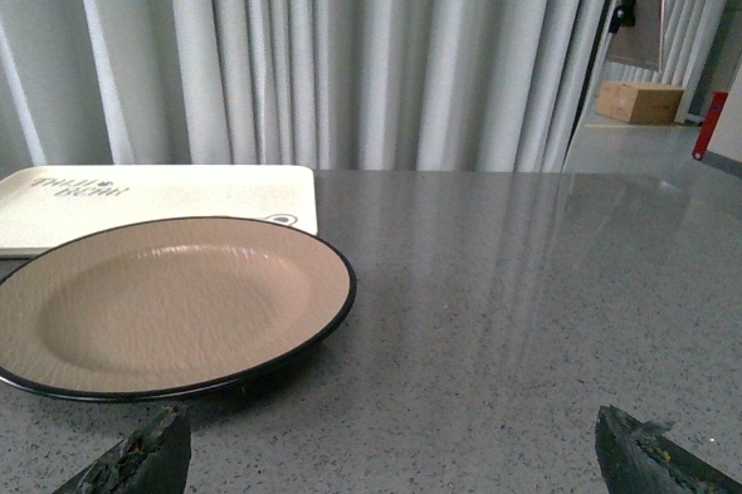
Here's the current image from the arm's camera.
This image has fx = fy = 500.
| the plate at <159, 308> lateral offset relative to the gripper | Left: 130 millimeters |
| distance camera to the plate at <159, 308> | 336 millimeters |
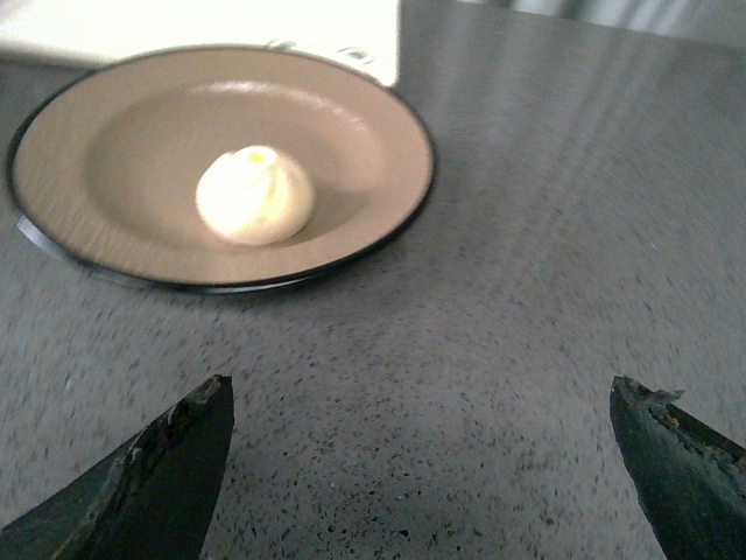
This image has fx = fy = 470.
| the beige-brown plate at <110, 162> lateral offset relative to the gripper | Left: 153 millimeters |
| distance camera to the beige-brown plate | 252 millimeters |
